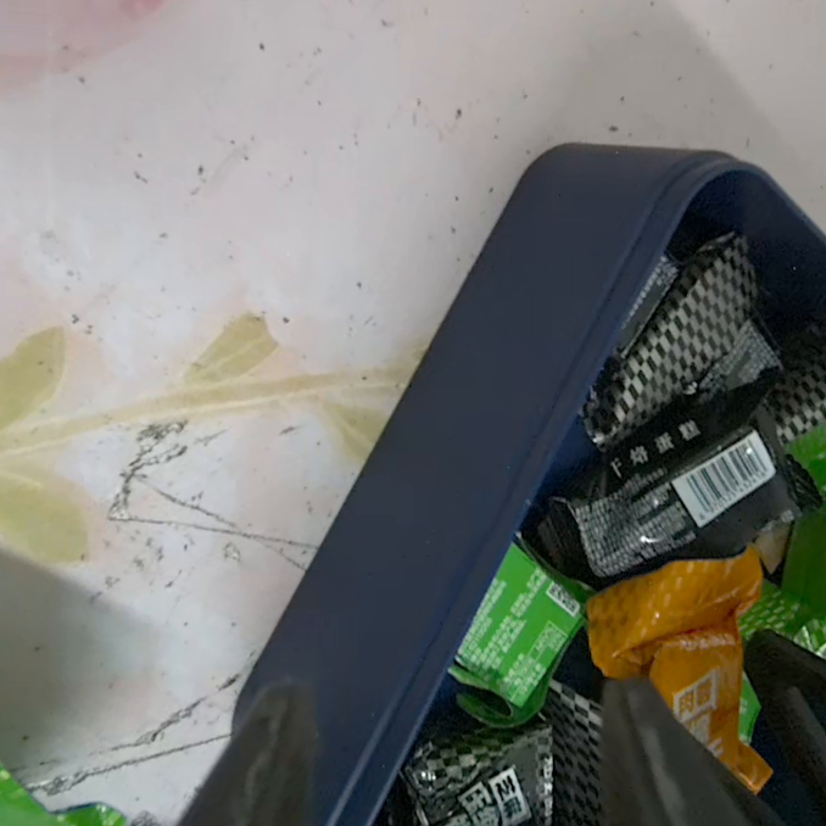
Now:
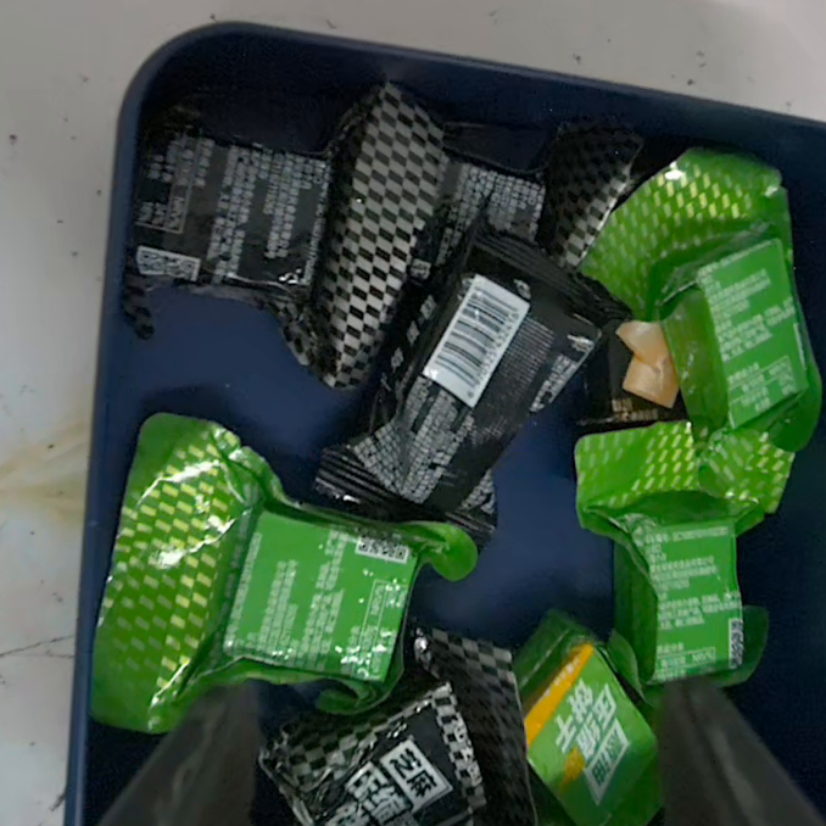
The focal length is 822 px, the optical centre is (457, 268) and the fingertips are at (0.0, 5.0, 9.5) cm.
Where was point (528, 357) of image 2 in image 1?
[755, 506]
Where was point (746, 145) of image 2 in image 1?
out of view
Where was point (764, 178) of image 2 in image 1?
out of view
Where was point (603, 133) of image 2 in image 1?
out of view
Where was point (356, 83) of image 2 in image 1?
[723, 224]
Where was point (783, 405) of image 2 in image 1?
out of view
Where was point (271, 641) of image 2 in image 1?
[464, 641]
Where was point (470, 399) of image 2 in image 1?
[699, 520]
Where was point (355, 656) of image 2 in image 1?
[512, 678]
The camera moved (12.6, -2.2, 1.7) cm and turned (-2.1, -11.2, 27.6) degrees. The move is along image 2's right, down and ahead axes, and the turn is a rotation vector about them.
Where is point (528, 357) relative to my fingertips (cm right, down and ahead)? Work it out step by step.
In image 1: (755, 506)
Lens distortion: small
Without the rotation = (755, 506) rotated by (2.1, 11.2, -27.6) degrees = (1025, 277)
Parallax in x = 1025 - 528 = 497 px
Pixels from centre = 1025 - 457 = 568 px
Depth = (focal length * move right - pixels from centre * move ahead) / parallax = (822 * 12.6 - 568 * 1.7) / 497 = (10357.2 - 965.6) / 497 = 9391.6 / 497 = 18.9 cm
Right of the camera ≈ 1.6 cm
Down from the camera ≈ 1.9 cm
From the fingertips = (right, down, depth) - fingertips = (1.6, 1.9, 18.9) - (0.0, 5.0, 9.5) = (1.6, -3.1, 9.4) cm
Between the fingers? no
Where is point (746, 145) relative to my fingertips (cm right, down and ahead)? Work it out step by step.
In image 1: out of view, so can't triangulate
Depth ≈ 22.2 cm
Right of the camera ≈ 7.8 cm
Down from the camera ≈ -3.1 cm
From the fingertips = (right, down, depth) - fingertips = (7.8, -3.1, 22.2) - (0.0, 5.0, 9.5) = (7.8, -8.1, 12.7) cm
Between the fingers? no
